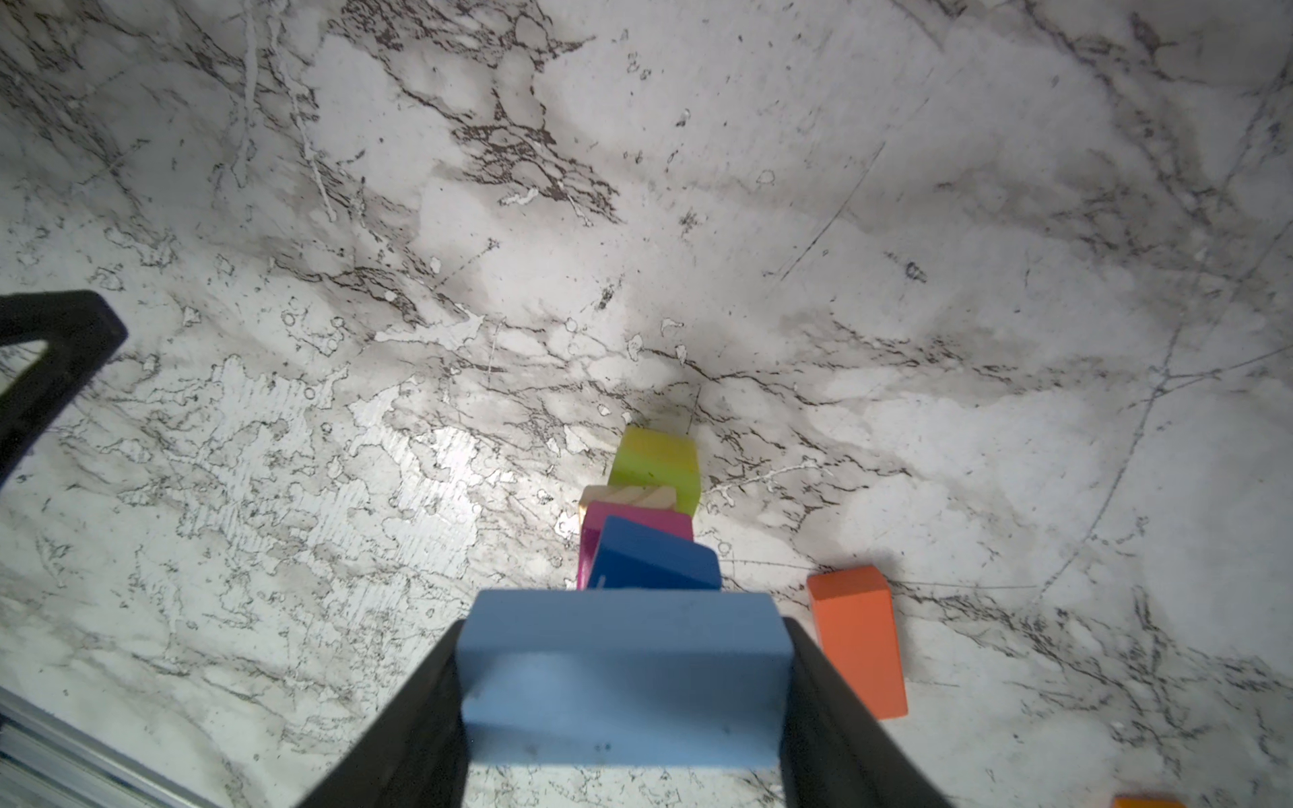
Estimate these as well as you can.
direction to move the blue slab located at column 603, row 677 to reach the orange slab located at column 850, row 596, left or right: right
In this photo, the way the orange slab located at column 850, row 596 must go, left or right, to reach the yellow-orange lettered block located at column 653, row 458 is left.
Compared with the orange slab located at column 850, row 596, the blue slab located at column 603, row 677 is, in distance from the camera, closer.
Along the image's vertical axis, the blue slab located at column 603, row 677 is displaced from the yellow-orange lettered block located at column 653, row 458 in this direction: down.
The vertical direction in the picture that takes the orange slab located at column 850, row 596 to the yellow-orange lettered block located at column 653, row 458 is up.
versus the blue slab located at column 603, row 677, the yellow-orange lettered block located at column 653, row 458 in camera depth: farther
